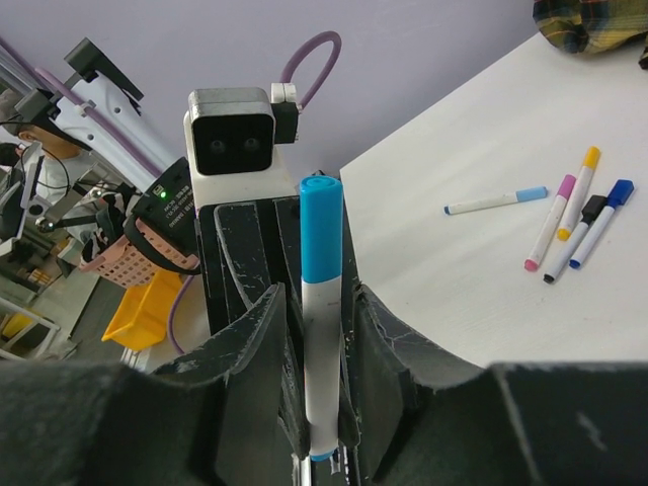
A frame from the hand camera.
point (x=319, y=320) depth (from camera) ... 12.7 cm
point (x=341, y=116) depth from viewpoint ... 76.6 cm
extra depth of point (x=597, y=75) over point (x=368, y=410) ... 41.0 cm
